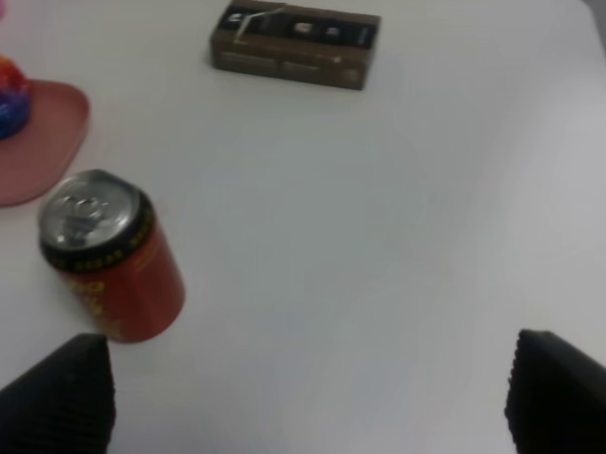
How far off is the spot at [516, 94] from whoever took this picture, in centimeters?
Around 53.9 centimeters.

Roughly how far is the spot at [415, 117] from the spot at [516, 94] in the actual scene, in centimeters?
Approximately 9.9 centimeters.

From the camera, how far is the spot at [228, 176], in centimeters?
Around 48.8 centimeters.

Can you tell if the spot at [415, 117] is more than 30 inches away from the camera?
No.

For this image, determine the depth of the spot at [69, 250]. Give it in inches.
The camera is 12.6 inches from the spot at [69, 250].

